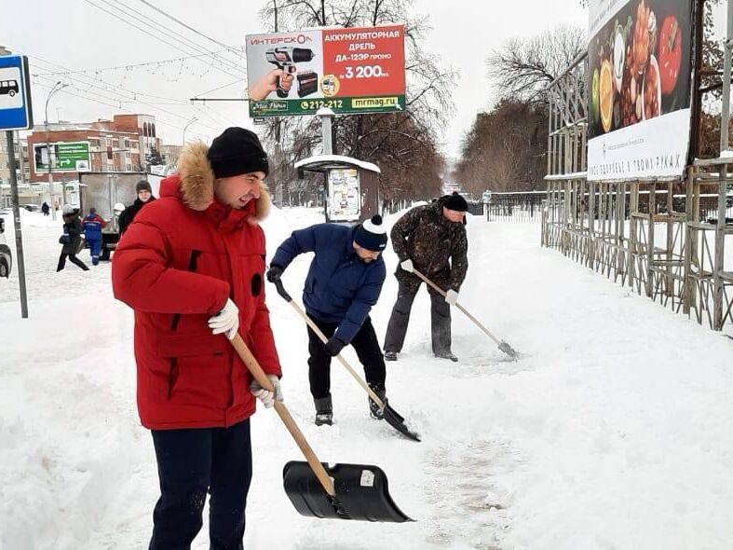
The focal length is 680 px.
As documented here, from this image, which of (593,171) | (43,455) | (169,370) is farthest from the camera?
(593,171)

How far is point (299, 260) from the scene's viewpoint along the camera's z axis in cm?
1509

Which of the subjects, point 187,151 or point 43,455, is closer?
point 187,151

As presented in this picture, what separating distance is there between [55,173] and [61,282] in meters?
64.4

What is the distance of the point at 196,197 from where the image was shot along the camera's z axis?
7.77ft

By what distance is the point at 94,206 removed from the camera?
20.9 metres

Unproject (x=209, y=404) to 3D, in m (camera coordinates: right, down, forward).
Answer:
(-0.57, 0.47, 2.43)

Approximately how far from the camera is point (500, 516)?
354cm

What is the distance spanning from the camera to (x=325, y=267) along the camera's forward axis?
4.81 meters

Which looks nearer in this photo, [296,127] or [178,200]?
[178,200]

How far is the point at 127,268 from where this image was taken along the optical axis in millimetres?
2221

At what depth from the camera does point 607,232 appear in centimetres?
1271

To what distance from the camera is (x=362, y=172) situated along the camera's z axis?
717 inches

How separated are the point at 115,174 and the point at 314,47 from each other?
24.1 feet

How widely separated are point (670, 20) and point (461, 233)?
331 cm

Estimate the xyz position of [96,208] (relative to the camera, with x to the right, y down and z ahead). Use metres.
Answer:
(-8.48, -2.09, 20.97)

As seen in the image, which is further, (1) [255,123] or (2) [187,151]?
(1) [255,123]

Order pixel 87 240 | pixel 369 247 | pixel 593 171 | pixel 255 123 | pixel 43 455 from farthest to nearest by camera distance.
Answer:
1. pixel 255 123
2. pixel 87 240
3. pixel 593 171
4. pixel 369 247
5. pixel 43 455

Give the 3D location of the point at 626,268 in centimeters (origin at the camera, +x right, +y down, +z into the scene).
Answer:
(407, -10, 1073)

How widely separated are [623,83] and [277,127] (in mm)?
19882

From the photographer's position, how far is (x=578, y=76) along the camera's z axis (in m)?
14.5

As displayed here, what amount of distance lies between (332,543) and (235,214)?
172cm

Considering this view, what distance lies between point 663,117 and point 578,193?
9.53 meters
